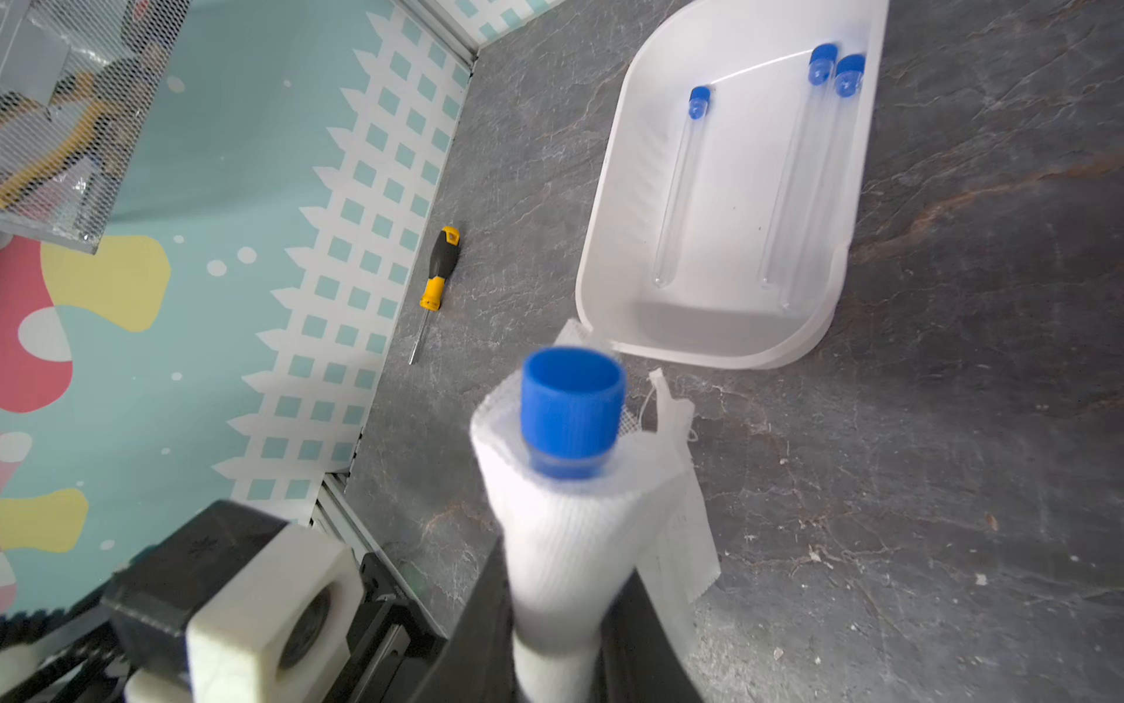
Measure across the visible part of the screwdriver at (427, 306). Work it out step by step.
Actual size ≈ 18.7 cm
Edges: (408, 363), (454, 227)
Size in pixels = sqrt((454 - 408)^2 + (363 - 227)^2) = 144 px
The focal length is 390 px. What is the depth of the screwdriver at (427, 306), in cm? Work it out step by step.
Distance = focal length * actual size / size in pixels = 390 * 18.7 / 144 = 50.6 cm
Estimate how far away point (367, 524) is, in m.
0.536
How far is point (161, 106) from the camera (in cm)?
46.5
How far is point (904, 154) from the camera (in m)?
0.237
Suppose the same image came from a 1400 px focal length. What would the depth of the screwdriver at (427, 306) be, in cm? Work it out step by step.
Distance = focal length * actual size / size in pixels = 1400 * 18.7 / 144 = 181.8 cm
